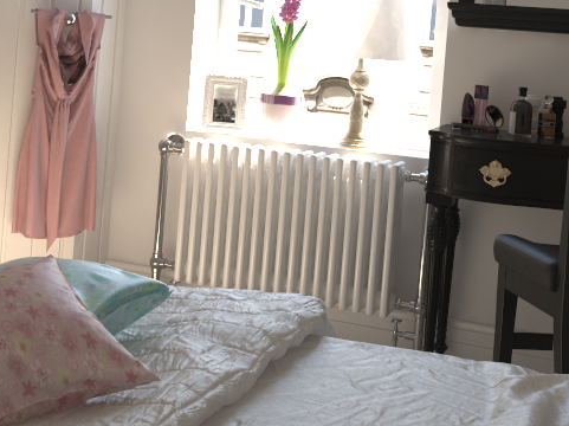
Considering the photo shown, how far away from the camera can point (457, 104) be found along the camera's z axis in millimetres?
3646

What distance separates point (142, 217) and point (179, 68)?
60 cm

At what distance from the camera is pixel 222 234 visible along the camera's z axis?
3843 millimetres

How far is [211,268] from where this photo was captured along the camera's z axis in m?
3.88

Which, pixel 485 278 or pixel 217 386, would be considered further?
pixel 485 278

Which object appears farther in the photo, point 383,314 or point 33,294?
point 383,314

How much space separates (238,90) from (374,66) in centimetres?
53

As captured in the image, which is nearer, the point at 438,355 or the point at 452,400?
the point at 452,400

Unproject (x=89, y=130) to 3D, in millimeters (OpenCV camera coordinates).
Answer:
(-710, -294, 3773)

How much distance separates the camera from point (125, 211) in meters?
4.09

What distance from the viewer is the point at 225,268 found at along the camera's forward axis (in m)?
3.81

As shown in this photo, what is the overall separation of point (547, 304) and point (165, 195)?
1651 millimetres

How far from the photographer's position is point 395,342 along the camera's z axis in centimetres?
373

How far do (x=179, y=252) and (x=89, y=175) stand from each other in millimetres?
432

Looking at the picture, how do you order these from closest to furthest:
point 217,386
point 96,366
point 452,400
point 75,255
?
point 96,366, point 217,386, point 452,400, point 75,255

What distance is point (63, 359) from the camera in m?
1.56

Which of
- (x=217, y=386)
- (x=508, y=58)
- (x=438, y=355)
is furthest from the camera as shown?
(x=508, y=58)

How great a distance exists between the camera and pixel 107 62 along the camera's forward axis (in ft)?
12.7

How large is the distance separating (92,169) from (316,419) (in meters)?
2.25

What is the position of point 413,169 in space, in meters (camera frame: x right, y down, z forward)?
(0.45, -0.15, 3.72)

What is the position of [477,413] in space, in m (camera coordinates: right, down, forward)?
(0.32, 0.33, 1.85)

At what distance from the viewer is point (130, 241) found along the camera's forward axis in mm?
4096

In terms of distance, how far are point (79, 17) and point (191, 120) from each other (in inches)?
24.1
